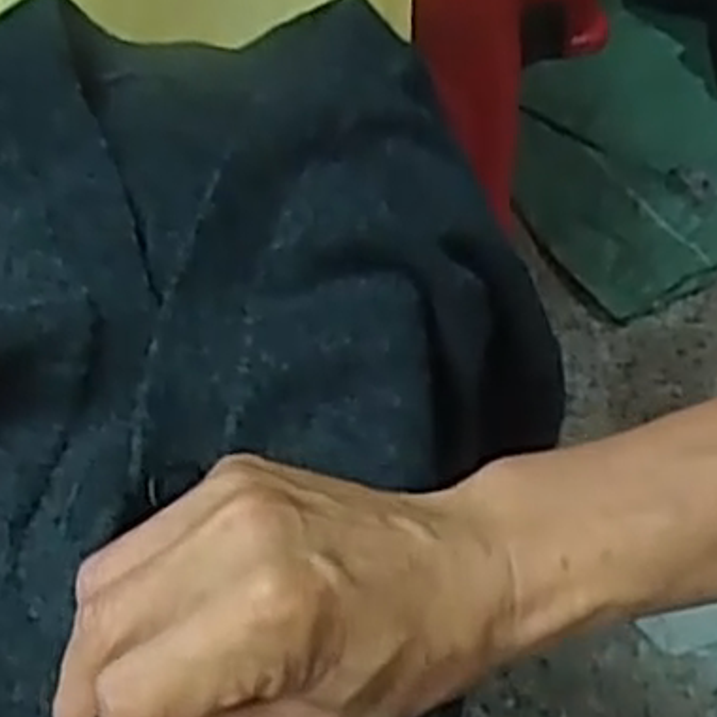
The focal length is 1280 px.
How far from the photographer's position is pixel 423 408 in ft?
1.55

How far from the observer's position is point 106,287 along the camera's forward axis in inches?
18.70

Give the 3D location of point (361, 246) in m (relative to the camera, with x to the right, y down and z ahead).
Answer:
(0.001, -0.044, 0.503)

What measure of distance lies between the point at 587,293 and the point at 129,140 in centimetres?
99.1

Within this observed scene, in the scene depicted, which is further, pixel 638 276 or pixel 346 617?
pixel 638 276

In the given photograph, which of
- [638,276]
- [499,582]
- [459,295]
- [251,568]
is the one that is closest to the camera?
[251,568]

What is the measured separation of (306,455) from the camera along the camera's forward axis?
45.5 centimetres

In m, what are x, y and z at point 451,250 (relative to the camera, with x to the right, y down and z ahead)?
(0.038, -0.044, 0.524)

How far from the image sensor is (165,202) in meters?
0.52

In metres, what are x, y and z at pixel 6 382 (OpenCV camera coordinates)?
(-0.121, 0.008, 0.434)

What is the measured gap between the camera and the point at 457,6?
1.04 metres

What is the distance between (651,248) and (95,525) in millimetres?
1189

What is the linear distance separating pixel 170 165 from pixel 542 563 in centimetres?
24.5

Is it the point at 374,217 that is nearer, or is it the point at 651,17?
the point at 374,217

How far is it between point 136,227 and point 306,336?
92 mm

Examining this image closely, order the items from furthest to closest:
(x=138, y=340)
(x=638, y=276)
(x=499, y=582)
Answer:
(x=638, y=276)
(x=138, y=340)
(x=499, y=582)

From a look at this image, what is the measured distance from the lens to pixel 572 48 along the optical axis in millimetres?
1699

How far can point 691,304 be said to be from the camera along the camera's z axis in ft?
4.80

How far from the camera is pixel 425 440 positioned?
1.532ft

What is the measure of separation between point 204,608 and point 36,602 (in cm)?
8.3

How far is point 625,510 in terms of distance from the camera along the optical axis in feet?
1.27

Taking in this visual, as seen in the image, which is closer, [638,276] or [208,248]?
[208,248]

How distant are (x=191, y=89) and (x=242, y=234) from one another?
99 millimetres
